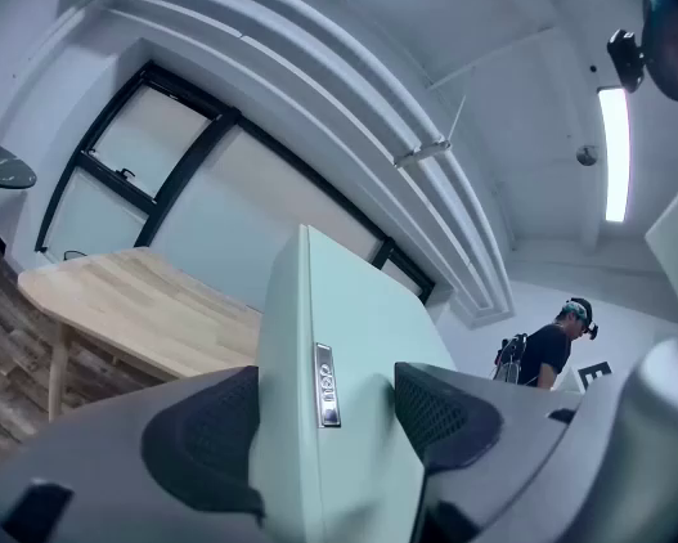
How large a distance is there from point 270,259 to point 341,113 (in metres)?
1.059

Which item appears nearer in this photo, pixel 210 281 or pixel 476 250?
pixel 210 281

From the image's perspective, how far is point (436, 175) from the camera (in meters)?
1.099

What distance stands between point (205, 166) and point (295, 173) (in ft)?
2.084

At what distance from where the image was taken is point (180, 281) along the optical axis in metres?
0.677

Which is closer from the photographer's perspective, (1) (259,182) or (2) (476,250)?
(1) (259,182)

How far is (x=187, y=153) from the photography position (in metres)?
0.917

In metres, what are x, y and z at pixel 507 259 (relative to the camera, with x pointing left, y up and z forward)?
(-2.487, 0.186, 2.386)

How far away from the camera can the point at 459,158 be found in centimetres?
161.5

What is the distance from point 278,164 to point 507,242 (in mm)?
3003

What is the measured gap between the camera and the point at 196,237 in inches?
42.87

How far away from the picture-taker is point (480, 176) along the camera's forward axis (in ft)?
5.720

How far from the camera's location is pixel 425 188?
3.896 ft

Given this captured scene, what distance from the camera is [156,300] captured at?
0.443 meters

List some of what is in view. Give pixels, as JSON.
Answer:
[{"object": "box", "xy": [348, 368]}]

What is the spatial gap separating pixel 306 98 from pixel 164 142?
0.984m

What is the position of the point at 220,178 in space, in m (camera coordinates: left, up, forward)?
(0.786, 0.633, 1.101)
